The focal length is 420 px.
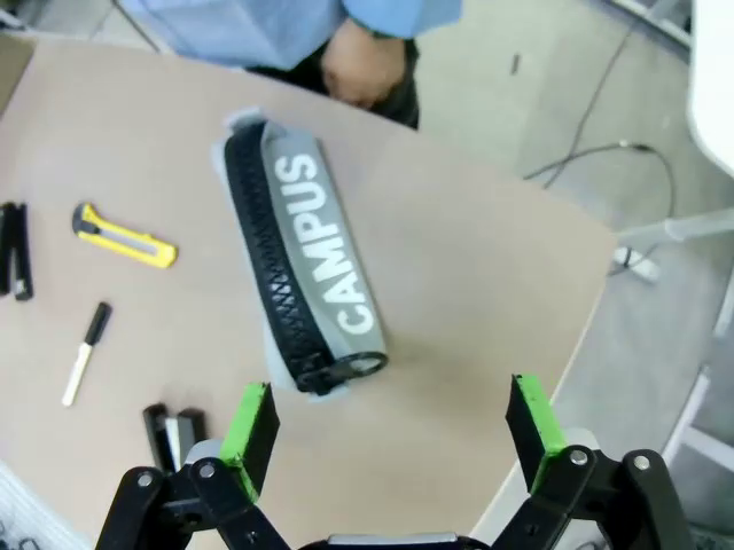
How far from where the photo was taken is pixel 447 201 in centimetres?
34.3

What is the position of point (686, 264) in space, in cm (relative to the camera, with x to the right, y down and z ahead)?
(108.5, -6.9, 113.4)

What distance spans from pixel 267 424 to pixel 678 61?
72.97 inches

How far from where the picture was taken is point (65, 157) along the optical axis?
380 mm

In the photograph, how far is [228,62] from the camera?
0.39 m

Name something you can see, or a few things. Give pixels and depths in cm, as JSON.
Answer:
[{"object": "knife", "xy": [124, 234], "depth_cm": 36.4}]

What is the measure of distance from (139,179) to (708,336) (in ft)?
5.40

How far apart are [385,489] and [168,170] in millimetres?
364

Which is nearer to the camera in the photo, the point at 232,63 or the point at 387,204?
the point at 387,204

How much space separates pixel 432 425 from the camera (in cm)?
34.2

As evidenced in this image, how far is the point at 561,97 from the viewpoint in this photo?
1.19m

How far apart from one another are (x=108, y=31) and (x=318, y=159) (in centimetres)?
184.1

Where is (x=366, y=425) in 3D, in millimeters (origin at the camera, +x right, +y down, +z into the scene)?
(-1, 122, 347)

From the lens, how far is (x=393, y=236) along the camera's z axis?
34.7 cm

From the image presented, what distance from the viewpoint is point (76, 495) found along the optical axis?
381 mm

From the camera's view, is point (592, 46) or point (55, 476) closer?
point (55, 476)

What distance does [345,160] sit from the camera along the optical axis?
0.35 m

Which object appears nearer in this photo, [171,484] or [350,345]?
[171,484]
